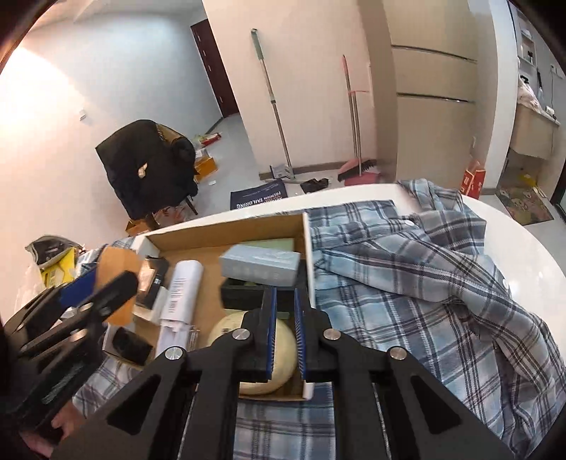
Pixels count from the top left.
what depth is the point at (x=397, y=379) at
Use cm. 5.2 centimeters
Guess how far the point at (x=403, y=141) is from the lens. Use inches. 36.7 inches
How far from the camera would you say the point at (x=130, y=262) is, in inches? 5.2 inches
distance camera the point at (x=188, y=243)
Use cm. 28.0 centimeters
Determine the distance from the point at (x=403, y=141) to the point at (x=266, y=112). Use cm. 91.7 centimeters
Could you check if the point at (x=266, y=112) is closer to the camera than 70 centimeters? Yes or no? no
